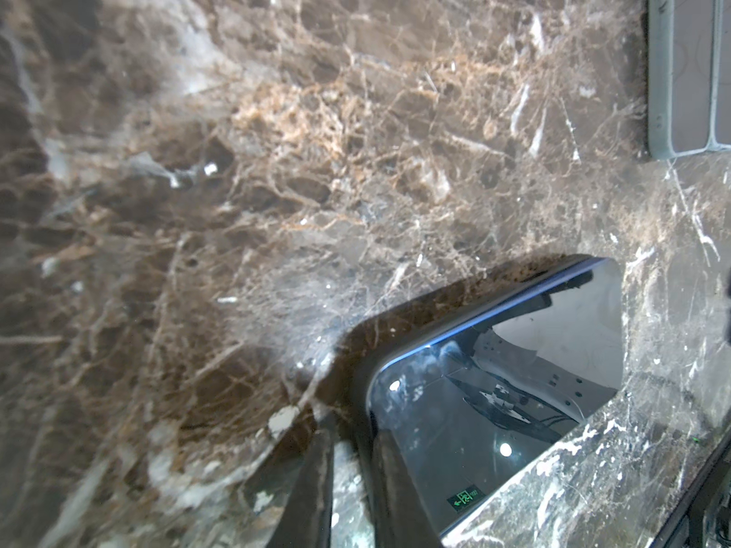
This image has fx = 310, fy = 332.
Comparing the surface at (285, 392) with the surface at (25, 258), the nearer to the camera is the surface at (25, 258).
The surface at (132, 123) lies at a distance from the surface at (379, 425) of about 0.10 metres.
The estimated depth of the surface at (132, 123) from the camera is 0.07 metres.
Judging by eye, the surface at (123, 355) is 0.07 metres from the camera.
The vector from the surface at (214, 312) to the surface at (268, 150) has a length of 0.04 metres.
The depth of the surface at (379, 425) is 0.10 metres.
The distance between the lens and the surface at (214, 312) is 0.08 metres.
